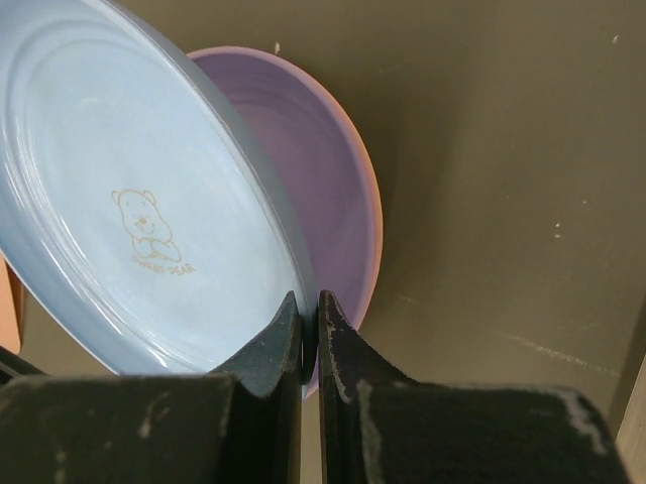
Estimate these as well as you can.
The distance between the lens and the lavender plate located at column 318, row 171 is 0.222 meters.
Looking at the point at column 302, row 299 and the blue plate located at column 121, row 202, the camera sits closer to the point at column 302, row 299.
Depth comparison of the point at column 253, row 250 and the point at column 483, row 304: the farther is the point at column 483, row 304.
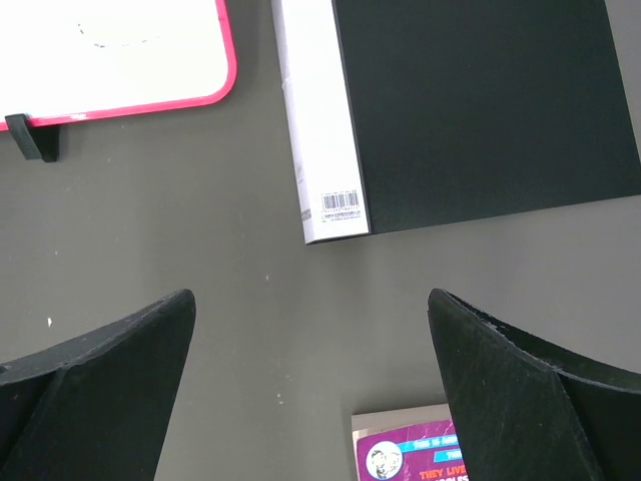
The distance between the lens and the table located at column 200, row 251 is 0.286 meters.
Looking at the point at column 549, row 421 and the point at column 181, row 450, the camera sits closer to the point at column 549, row 421.
